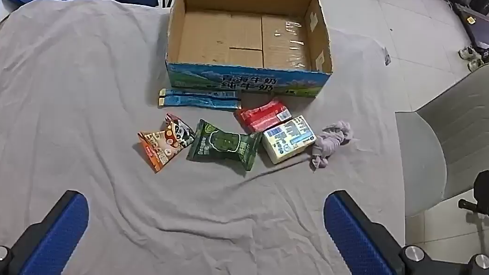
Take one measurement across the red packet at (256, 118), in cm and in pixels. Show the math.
Actual span ≈ 10.3 cm
Endpoints: (240, 123), (287, 110)
Apparent span = √((287 - 240)² + (123 - 110)²) = 49 px
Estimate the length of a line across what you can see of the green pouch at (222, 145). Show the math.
Actual span ≈ 12.2 cm
Endpoints: (194, 139), (256, 154)
Apparent span = √((256 - 194)² + (154 - 139)²) = 64 px
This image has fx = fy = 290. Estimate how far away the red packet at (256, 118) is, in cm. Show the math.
Distance from the camera = focal length · actual span / apparent span = 290 · 10.3 / 49 = 61.0 cm
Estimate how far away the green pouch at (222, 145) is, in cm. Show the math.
Distance from the camera = focal length · actual span / apparent span = 290 · 12.2 / 64 = 55.3 cm
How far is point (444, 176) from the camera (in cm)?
78.1
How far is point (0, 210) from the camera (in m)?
0.460
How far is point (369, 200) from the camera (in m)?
0.497
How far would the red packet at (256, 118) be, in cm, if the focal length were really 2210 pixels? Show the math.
Distance from the camera = focal length · actual span / apparent span = 2210 · 10.3 / 49 = 464.6 cm
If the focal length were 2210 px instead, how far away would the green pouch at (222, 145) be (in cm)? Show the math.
Distance from the camera = focal length · actual span / apparent span = 2210 · 12.2 / 64 = 421.3 cm
